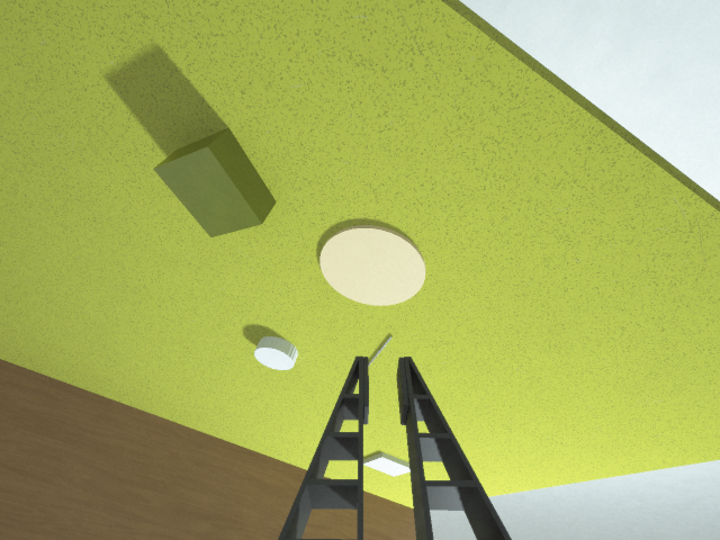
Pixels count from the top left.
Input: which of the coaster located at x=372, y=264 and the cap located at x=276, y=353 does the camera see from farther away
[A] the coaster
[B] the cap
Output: B
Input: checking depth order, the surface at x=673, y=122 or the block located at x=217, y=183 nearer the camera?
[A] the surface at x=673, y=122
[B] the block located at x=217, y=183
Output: B
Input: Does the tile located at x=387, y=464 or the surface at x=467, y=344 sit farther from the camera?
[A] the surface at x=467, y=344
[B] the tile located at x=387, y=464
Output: B
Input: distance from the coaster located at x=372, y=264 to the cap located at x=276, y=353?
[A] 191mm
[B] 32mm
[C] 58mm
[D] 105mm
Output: A
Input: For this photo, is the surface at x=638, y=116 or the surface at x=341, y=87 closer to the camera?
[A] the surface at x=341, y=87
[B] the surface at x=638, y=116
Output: A
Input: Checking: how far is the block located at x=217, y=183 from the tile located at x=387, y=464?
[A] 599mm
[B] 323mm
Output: A
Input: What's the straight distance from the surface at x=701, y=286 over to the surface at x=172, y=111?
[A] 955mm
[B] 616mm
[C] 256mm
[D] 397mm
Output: D
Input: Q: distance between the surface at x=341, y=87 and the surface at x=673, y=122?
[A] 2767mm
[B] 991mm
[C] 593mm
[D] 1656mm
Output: B
